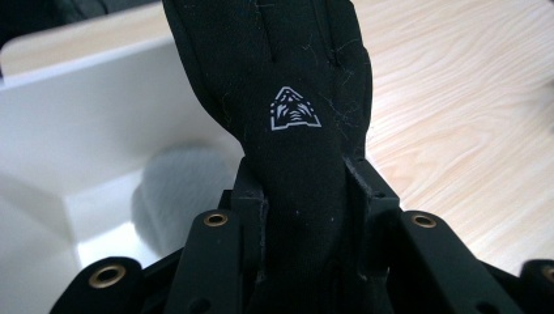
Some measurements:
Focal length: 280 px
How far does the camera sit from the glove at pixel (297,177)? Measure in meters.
0.083
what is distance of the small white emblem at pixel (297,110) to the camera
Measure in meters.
0.089
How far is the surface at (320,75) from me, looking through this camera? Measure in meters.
0.104
